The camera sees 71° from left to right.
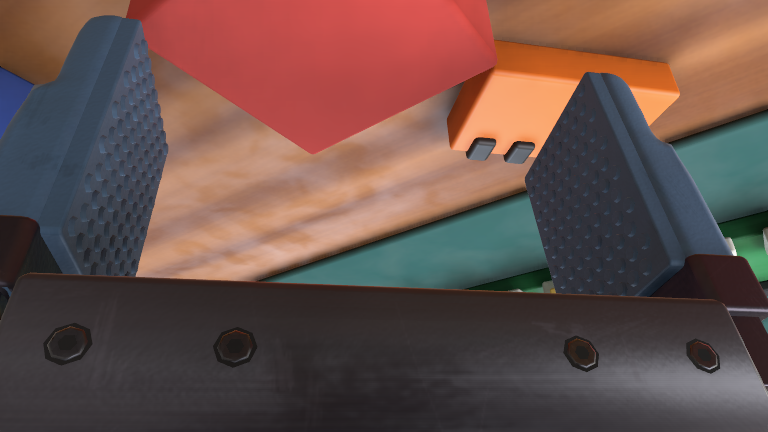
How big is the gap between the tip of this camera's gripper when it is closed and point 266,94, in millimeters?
36

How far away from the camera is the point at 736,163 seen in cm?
27.4

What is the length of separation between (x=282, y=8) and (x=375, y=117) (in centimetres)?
4.6

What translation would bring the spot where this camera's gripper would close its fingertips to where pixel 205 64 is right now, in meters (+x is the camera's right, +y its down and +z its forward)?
(-0.042, -0.014, 0.010)

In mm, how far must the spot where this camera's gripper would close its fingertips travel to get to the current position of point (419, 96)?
30

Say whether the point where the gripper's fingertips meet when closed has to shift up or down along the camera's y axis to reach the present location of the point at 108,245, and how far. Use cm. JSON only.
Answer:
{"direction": "down", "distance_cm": 3.0}

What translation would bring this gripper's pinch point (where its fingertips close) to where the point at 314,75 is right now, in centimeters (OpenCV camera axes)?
(-1.4, -1.3, 1.5)

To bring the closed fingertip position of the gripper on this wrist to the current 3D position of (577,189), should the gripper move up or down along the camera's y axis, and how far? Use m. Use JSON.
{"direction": "down", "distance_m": 0.019}

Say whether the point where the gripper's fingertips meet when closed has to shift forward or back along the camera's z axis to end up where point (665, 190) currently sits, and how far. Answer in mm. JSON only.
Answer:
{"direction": "back", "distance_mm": 29}

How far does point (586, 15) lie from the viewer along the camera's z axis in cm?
19.6

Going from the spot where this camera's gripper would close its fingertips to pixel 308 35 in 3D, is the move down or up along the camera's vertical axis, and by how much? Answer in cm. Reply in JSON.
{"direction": "up", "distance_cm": 1.9}

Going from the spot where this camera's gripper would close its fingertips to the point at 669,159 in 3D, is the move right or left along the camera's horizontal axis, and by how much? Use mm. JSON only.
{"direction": "right", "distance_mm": 61}

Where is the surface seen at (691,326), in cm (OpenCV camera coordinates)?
(4.3, 1.5, 7.5)

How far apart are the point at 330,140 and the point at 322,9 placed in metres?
0.051

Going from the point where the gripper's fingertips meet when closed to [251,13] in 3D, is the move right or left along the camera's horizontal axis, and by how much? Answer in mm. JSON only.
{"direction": "left", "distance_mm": 27}

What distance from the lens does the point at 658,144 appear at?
0.109 meters

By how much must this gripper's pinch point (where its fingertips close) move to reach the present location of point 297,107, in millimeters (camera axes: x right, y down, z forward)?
(-21, -6, 26)

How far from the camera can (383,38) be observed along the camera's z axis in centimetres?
13.3

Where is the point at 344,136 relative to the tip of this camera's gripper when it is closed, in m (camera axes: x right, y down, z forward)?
(-0.008, 0.000, 0.039)

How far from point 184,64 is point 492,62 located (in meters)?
0.080
